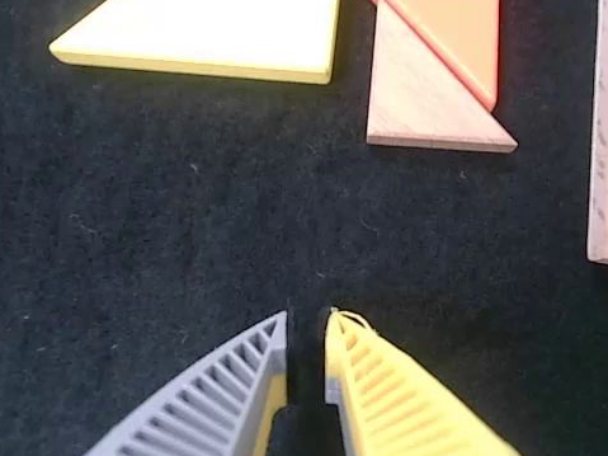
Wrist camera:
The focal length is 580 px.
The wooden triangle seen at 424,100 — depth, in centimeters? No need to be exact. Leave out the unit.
14
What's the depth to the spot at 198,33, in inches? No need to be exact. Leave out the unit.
6
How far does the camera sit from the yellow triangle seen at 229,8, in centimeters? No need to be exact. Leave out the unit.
14
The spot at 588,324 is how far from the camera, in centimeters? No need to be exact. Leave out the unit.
12
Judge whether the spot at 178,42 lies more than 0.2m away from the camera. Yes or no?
no
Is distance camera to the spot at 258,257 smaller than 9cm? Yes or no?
no
